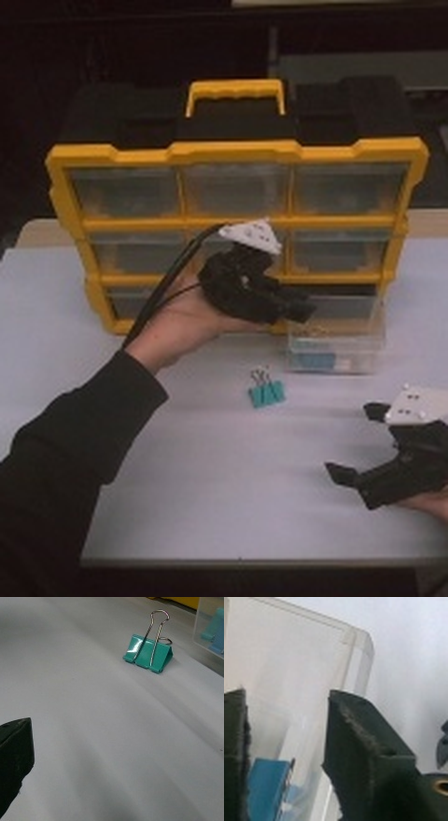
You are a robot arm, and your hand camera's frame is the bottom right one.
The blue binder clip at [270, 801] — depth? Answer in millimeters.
It's 186 mm away.
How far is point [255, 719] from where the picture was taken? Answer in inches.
Estimated at 11 in.
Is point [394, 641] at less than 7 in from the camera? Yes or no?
No
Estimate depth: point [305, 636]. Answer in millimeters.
Point [305, 636] sits about 207 mm away.
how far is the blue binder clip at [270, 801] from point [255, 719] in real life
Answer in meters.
My estimate is 0.10 m.
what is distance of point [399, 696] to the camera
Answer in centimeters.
Depth: 33 cm.
